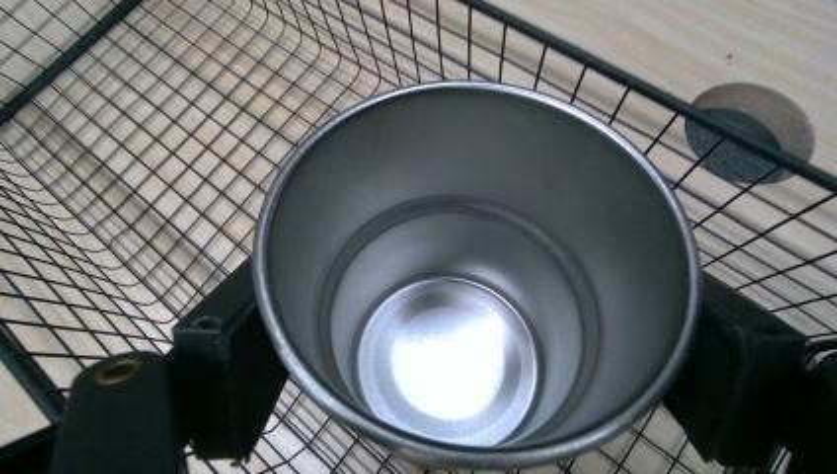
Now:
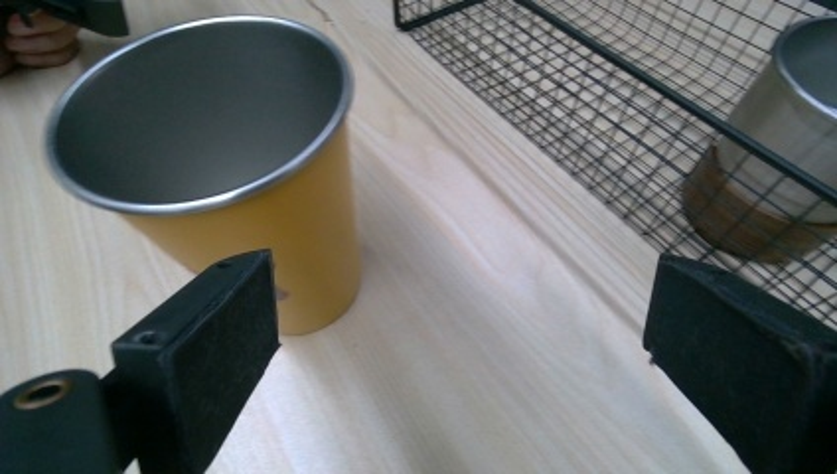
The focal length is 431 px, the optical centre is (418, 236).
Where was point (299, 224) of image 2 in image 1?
out of view
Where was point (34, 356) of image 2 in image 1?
out of view
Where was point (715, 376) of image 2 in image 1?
on the gripper
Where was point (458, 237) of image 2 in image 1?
out of view
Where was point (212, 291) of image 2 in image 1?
on the gripper
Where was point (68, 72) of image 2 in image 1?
out of view
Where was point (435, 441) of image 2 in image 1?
out of view
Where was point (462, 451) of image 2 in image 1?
out of view
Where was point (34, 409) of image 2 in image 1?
on the gripper
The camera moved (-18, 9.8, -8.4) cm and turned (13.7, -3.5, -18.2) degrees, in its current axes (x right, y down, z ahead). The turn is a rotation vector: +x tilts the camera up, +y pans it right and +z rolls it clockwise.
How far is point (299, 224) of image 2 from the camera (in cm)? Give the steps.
Match in image 1: out of view, so can't triangulate
Estimated depth: about 12.9 cm
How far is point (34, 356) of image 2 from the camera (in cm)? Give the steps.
Match in image 1: out of view, so can't triangulate
Estimated depth: about 19.7 cm
